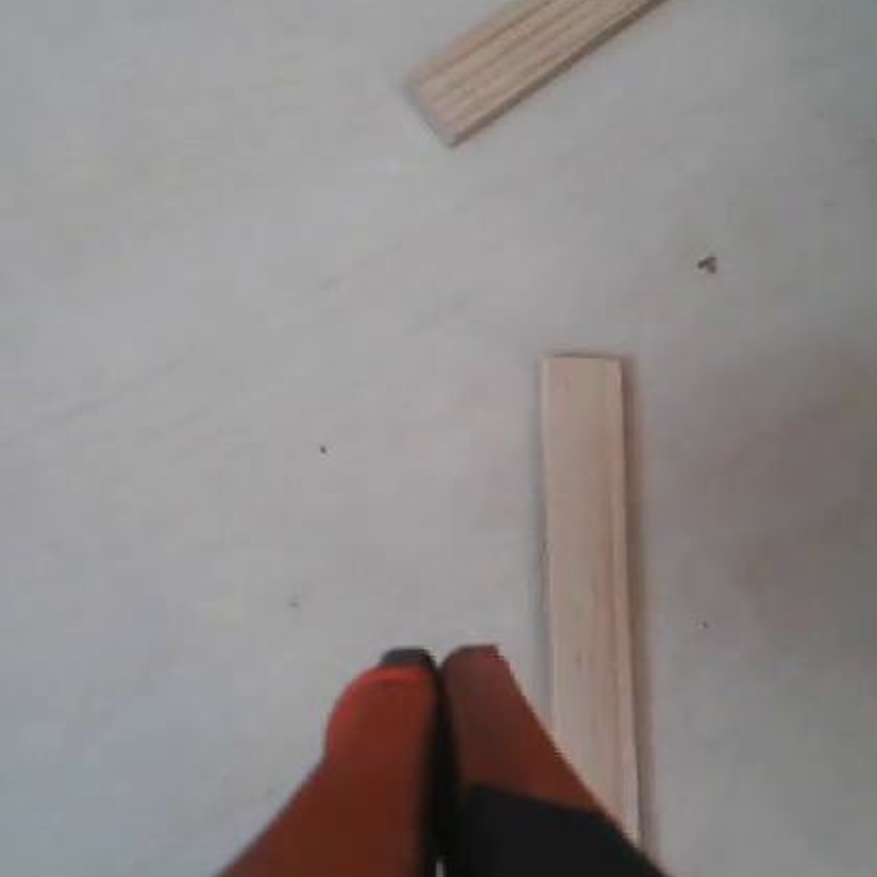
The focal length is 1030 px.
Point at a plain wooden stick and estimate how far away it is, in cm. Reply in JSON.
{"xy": [578, 388], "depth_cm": 22.7}
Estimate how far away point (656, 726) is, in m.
0.22
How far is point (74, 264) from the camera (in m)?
0.21
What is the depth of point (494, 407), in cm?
22.4
